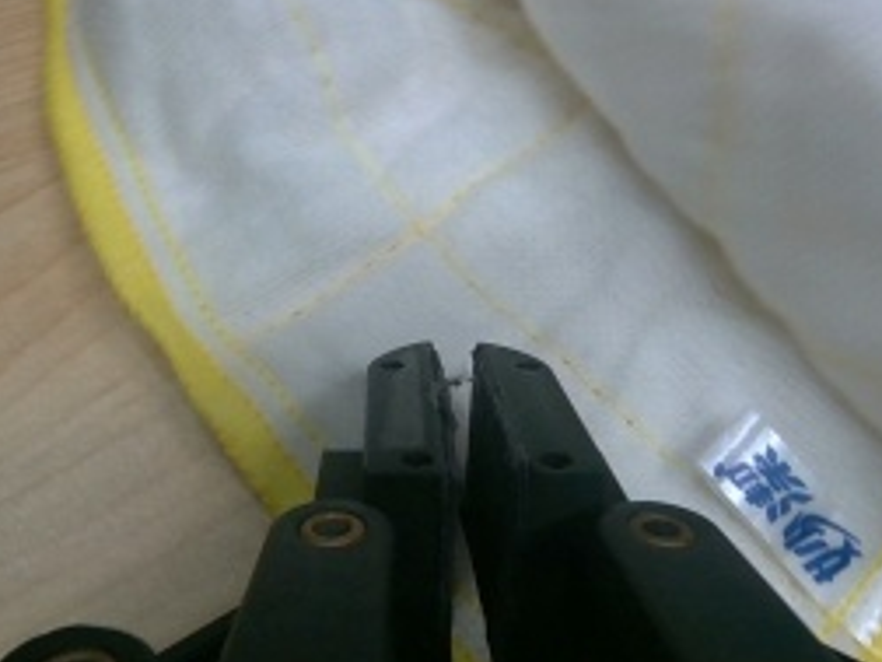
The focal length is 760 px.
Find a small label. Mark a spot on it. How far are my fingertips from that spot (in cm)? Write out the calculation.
Where the fingertips would meet: at (450, 429), depth ≈ 11.2 cm
Small label: at (761, 478), depth ≈ 10.4 cm
Ahead = object depth − fingertip depth = 10.4 − 11.2 = -0.8 cm
Right of the fingertips ≈ 4.2 cm
Down from the fingertips ≈ 0.6 cm
Distance = √(ahead² + right² + down²) = √((-0.8)² + 4.2² + 0.6²) = 4.3 cm
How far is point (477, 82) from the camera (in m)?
0.137
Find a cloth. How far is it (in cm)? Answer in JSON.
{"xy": [362, 187], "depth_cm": 11.9}
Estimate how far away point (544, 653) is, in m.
0.080
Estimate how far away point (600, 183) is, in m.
0.130
